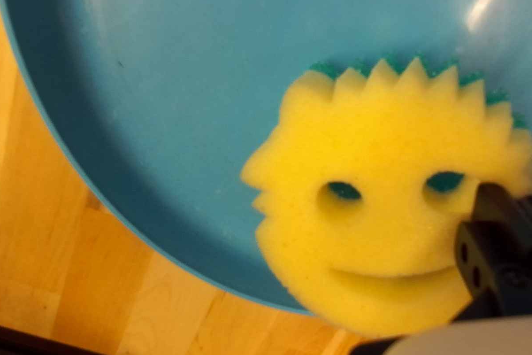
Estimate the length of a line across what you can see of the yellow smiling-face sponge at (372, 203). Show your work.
Real size ≈ 9.8 cm
Edges: (309, 309), (455, 66)
Size in pixels = √((455 - 309)² + (309 - 66)²) = 283 px
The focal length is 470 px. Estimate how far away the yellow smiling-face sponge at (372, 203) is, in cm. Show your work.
Depth = focal length × real size / size in pixels = 470 × 9.8 / 283 = 16.3 cm
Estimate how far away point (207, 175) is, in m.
0.204
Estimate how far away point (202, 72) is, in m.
0.181
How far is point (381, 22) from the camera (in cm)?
17.4
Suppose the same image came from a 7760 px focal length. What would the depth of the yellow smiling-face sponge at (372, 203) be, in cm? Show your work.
Depth = focal length × real size / size in pixels = 7760 × 9.8 / 283 = 268.7 cm
